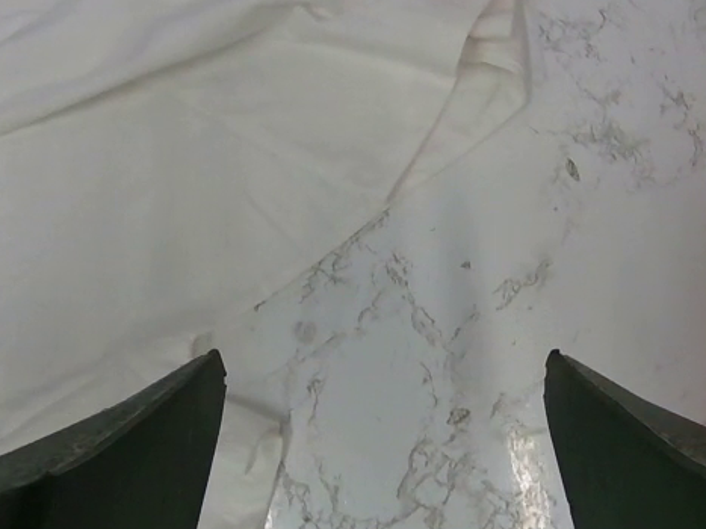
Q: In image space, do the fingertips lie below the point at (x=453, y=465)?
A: No.
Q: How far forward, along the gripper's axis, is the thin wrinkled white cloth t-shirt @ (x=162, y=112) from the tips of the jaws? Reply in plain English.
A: For the fingertips to be even with the thin wrinkled white cloth t-shirt @ (x=162, y=112), the arm must advance 23.6 centimeters.
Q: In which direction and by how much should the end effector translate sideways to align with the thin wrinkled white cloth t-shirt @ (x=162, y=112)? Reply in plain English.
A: Centering the tool tip on the thin wrinkled white cloth t-shirt @ (x=162, y=112) calls for a sideways translation of 13.6 centimeters to the left.
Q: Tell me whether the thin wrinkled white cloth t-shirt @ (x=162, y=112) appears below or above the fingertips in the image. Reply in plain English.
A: In the image, the thin wrinkled white cloth t-shirt @ (x=162, y=112) is above the fingertips.
